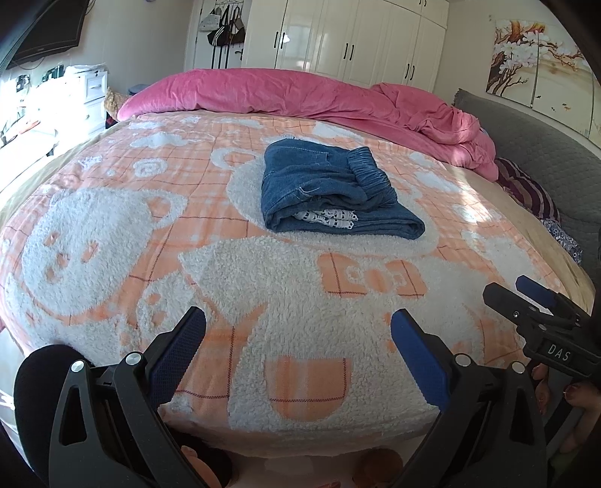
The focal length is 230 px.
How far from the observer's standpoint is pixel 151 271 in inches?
6.26

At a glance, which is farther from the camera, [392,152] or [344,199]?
[392,152]

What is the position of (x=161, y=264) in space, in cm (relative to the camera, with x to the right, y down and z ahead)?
(-11.4, 1.5, 16.7)

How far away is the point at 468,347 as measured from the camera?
0.151 meters

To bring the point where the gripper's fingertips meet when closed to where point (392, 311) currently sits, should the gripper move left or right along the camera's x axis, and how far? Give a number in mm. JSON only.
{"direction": "right", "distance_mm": 76}

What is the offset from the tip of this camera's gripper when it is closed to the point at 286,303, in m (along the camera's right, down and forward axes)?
(-0.008, 0.007, 0.032)

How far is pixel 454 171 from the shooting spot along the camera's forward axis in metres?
0.691

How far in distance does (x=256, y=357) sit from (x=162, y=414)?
0.080 m

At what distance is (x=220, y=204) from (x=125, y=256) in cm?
11.8

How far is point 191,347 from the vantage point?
0.293 ft

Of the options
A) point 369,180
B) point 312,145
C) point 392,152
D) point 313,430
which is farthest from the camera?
point 392,152

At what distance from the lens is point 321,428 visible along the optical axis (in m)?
0.115

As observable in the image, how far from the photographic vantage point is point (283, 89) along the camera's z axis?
2.398 feet

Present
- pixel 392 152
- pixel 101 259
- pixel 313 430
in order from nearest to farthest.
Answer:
1. pixel 313 430
2. pixel 101 259
3. pixel 392 152

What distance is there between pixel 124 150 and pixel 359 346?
0.504m

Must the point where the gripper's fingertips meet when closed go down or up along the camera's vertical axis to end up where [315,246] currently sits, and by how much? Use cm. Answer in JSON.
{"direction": "up", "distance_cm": 3.4}

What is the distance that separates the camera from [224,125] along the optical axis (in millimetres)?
508

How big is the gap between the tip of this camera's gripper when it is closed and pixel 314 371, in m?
0.048

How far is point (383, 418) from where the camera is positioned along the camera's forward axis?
12.0 centimetres

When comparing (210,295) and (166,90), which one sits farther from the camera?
(166,90)

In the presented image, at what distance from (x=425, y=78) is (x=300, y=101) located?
2.594 metres

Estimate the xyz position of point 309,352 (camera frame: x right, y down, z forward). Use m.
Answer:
(0.007, 0.071, 0.142)

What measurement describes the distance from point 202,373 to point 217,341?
0.081ft

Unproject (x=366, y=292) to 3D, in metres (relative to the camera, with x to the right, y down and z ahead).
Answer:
(0.056, 0.038, 0.180)

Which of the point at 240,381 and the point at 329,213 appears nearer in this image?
the point at 240,381

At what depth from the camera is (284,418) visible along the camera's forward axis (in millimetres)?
115

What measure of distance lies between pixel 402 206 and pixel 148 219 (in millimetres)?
301
